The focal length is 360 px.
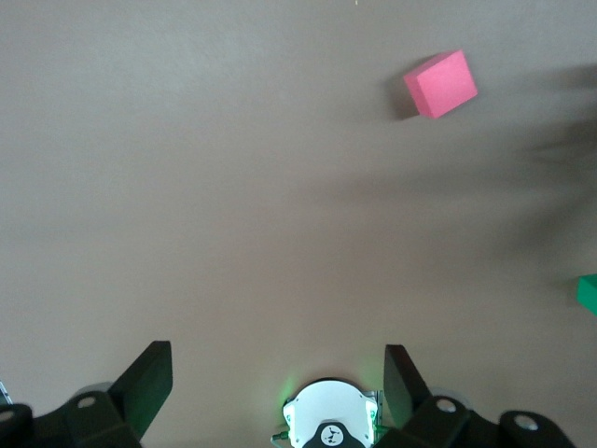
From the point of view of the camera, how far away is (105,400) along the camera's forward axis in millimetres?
105

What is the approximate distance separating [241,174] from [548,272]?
0.542m

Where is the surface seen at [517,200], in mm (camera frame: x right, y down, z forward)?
(340, -44, 565)

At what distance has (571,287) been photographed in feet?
2.054

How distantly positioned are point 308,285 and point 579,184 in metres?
0.456

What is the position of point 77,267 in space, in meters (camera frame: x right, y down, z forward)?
(-0.383, 0.067, 0.614)

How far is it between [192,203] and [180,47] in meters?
0.221

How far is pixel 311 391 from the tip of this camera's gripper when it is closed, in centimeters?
59.7

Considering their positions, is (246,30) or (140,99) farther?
(140,99)

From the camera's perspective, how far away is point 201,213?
0.575 m

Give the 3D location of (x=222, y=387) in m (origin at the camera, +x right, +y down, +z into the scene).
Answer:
(-0.158, 0.320, 0.720)

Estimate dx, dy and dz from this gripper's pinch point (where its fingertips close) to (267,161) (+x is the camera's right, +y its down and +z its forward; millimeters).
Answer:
(-41, -161, 378)

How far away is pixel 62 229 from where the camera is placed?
0.587 meters

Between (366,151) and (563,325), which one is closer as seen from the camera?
(366,151)

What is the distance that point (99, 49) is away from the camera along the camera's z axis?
0.483 metres

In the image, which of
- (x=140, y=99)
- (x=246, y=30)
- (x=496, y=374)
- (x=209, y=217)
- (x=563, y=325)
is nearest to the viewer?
(x=246, y=30)

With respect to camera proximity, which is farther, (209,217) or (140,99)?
(209,217)

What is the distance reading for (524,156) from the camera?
21.18 inches

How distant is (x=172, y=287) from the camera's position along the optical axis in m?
0.629

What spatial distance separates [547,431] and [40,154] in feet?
2.160

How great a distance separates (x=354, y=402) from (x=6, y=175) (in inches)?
28.20

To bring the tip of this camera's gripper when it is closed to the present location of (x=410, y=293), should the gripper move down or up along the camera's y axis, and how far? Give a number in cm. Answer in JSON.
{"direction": "down", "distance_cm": 5.2}

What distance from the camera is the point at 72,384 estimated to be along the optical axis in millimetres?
718

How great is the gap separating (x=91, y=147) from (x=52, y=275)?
25.0cm

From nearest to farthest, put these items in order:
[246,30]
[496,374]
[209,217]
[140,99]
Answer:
[246,30] → [140,99] → [209,217] → [496,374]

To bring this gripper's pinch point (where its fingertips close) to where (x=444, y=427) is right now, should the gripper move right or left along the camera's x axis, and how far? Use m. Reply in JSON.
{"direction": "right", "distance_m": 0.048}

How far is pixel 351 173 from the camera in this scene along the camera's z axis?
549 millimetres
